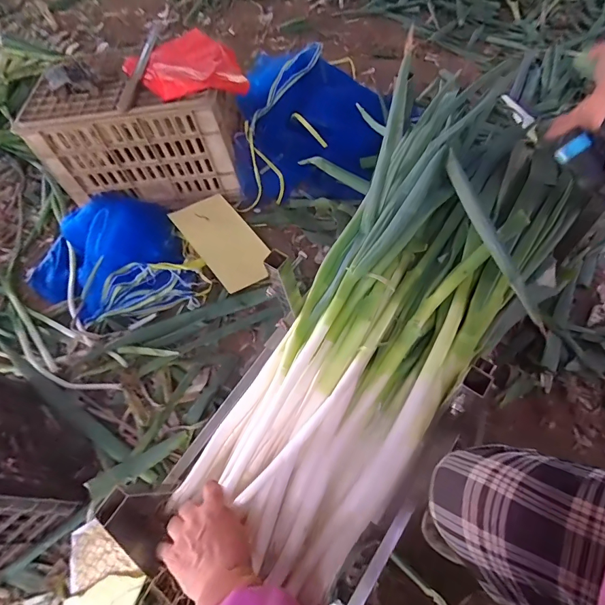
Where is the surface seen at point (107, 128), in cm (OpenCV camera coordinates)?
(-46.2, -41.4, 92.0)

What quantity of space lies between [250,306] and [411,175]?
525 mm

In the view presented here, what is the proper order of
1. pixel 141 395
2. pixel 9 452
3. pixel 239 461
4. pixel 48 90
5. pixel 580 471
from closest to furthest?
1. pixel 580 471
2. pixel 239 461
3. pixel 9 452
4. pixel 141 395
5. pixel 48 90

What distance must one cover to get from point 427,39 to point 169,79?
1.073 meters

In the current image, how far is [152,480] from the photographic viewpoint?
749mm

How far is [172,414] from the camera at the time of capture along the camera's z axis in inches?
32.82

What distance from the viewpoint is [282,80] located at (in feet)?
3.567

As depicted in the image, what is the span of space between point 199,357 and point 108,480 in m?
0.291

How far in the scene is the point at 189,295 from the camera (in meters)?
0.954

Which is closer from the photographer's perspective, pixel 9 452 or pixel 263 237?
pixel 9 452

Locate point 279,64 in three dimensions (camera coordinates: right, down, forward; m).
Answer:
(-0.072, -0.764, 1.204)

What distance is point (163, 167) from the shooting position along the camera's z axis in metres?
1.017

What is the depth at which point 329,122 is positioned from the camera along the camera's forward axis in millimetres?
1087

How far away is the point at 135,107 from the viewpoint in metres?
0.887

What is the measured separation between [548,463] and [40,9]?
2667 millimetres

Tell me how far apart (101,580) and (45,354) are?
510 millimetres

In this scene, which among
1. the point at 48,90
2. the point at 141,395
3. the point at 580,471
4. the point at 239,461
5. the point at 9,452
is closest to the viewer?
the point at 580,471

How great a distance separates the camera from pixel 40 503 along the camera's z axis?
684 mm

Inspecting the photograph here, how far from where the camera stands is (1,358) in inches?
37.28

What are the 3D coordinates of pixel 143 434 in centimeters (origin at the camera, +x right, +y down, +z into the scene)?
(-32.0, 26.7, 79.6)

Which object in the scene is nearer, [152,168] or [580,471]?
[580,471]

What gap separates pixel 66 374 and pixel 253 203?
0.624 meters

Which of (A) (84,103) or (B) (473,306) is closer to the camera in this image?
(B) (473,306)
